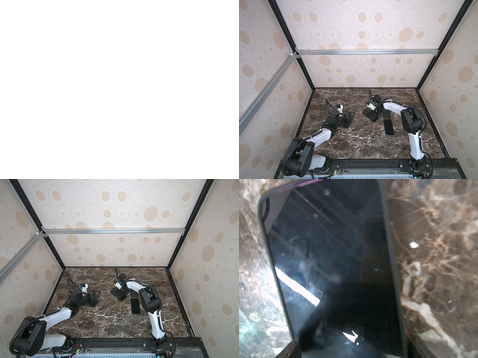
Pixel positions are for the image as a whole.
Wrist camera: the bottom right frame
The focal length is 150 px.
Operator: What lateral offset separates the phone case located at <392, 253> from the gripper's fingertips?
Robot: 2.3 cm right
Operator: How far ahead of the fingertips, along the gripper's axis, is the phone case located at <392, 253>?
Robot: 1.6 cm
